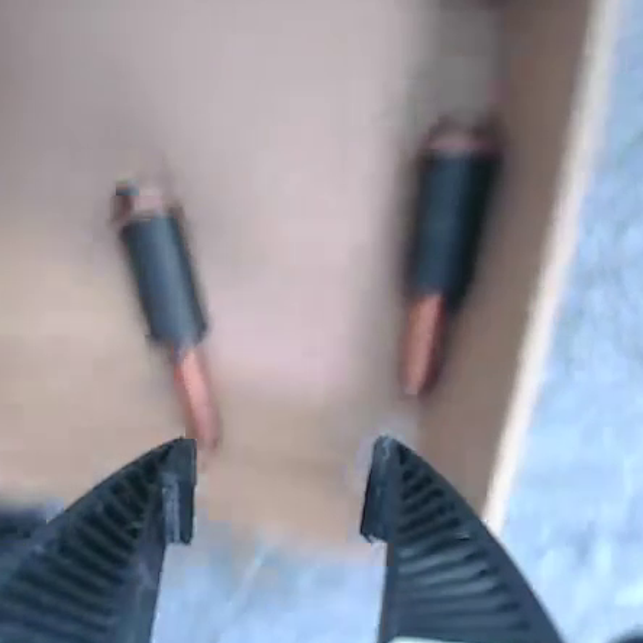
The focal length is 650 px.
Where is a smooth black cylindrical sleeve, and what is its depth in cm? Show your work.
Pixel: (155, 244)
Endpoints: (147, 218), (184, 346)
Size in the image = √((184 - 147)² + (346 - 218)²) = 133 px
Physical size ≈ 3.5 cm
Depth = focal length · physical size / size in the image = 650 · 3.5 / 133 = 17.1 cm
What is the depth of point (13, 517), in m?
0.199
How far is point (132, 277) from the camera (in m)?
0.184
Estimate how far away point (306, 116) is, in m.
0.176
